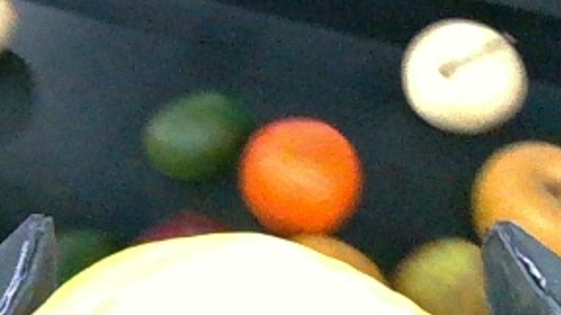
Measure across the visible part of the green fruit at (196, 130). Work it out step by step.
Real size: about 7.3 cm
Opposite edges: (171, 177), (218, 92)
Size in the image = sqrt((218 - 171)^2 + (177 - 92)^2) = 97 px
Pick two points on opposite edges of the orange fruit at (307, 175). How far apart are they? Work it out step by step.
Real size: about 8.1 cm
Opposite edges: (240, 175), (361, 175)
Size in the image = 361 - 240 = 121 px
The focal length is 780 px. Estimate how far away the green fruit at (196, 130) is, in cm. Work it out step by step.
Distance = focal length * real size / size in the image = 780 * 7.3 / 97 = 58.7 cm
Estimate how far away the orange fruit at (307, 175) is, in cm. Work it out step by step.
Distance = focal length * real size / size in the image = 780 * 8.1 / 121 = 52.2 cm
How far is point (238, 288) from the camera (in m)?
0.073
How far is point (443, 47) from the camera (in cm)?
60.6
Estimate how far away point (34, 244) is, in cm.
8.7
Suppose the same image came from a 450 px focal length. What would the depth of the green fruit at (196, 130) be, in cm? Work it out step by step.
Distance = focal length * real size / size in the image = 450 * 7.3 / 97 = 33.9 cm
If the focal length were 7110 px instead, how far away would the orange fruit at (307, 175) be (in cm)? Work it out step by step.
Distance = focal length * real size / size in the image = 7110 * 8.1 / 121 = 476.0 cm
